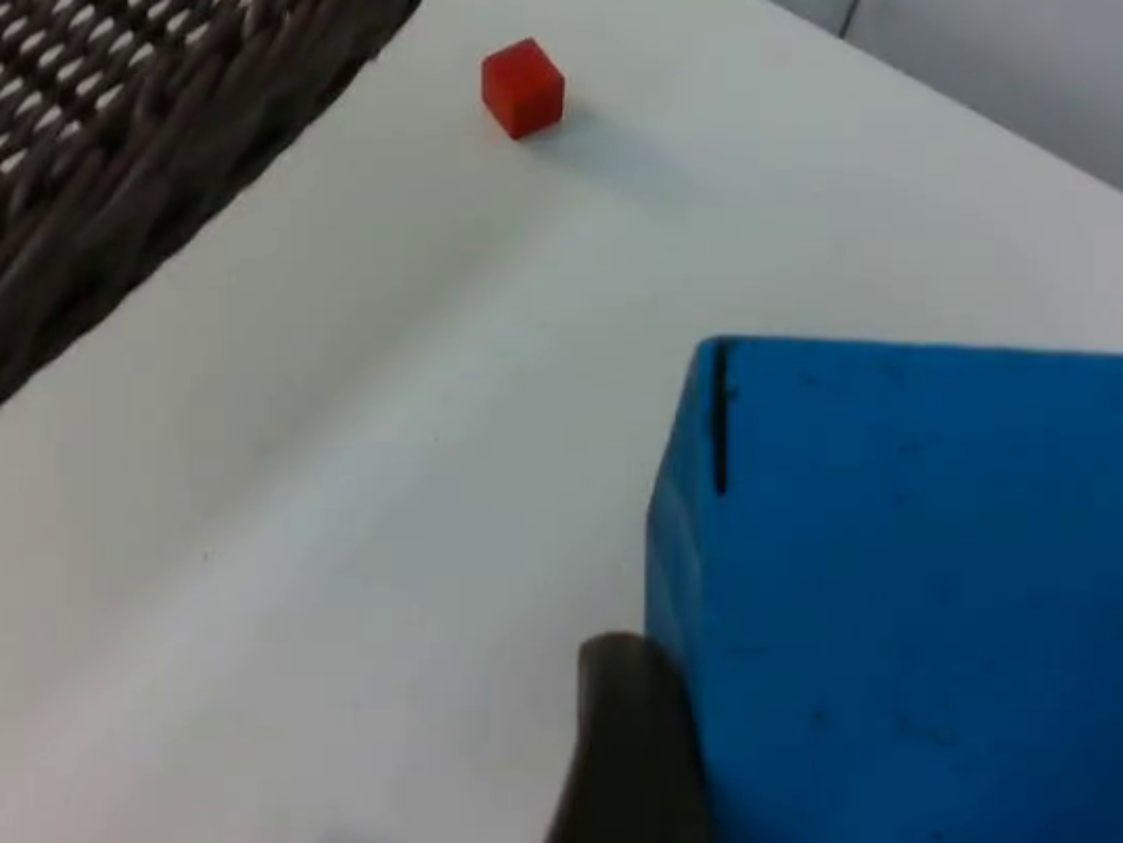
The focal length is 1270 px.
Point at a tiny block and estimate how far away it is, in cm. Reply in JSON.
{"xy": [521, 88], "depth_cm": 58.0}
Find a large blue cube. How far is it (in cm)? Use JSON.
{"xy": [898, 572], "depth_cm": 9.8}
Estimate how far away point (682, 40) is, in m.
0.637
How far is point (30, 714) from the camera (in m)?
0.461
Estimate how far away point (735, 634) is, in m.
0.097
